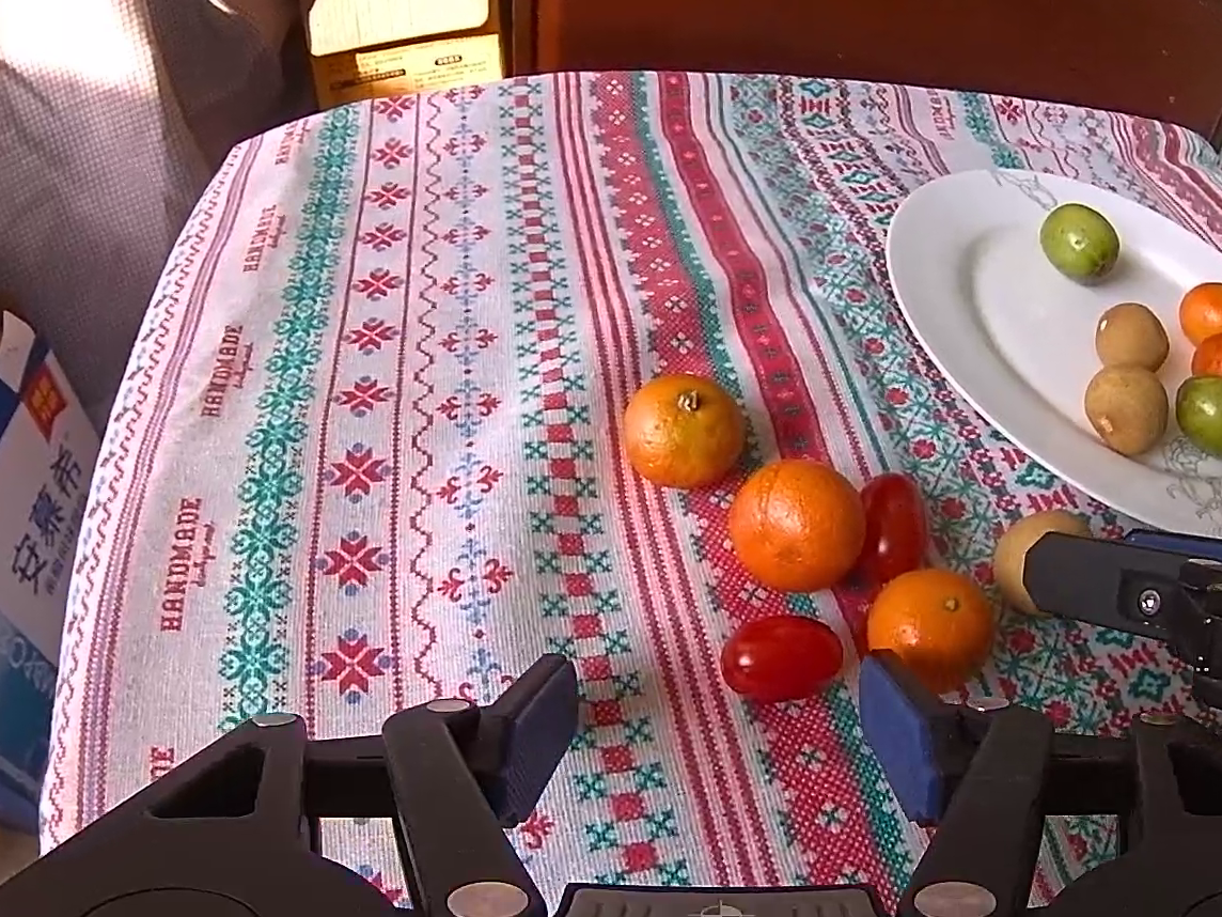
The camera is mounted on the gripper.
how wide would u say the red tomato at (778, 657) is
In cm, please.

1.8 cm

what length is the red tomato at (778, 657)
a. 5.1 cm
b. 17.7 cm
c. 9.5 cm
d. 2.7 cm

d.

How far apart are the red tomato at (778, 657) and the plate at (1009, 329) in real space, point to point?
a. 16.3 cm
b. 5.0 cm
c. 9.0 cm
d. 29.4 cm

a.

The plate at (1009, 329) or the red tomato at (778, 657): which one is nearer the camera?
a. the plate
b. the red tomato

b.

